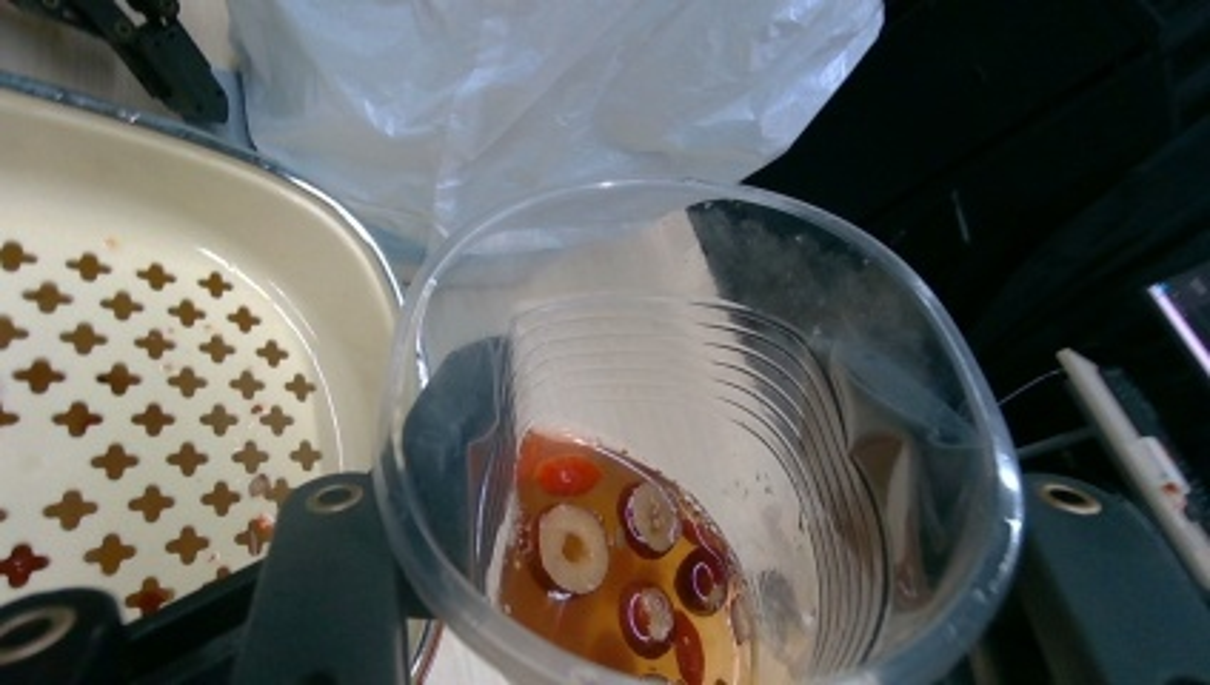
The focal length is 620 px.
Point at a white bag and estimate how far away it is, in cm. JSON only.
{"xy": [438, 107], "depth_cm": 21.7}
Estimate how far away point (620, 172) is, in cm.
26.0
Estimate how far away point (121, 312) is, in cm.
14.0
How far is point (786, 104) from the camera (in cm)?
24.7
